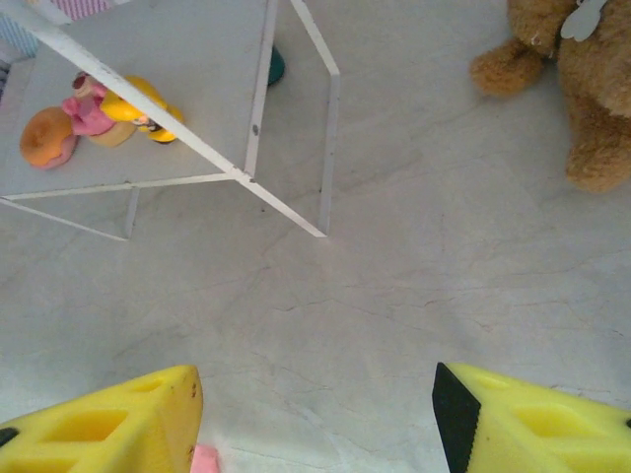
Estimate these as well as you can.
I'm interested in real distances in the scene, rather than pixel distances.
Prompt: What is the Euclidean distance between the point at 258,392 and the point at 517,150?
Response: Somewhere around 34.5 cm.

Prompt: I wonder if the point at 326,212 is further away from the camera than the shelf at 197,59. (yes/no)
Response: yes

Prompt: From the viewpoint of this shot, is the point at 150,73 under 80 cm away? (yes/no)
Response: yes

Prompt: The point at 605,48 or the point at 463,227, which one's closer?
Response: The point at 605,48, it seems.

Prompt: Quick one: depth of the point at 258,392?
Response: Roughly 39.3 cm from the viewpoint.

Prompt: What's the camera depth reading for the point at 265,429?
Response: 38.0 cm from the camera.

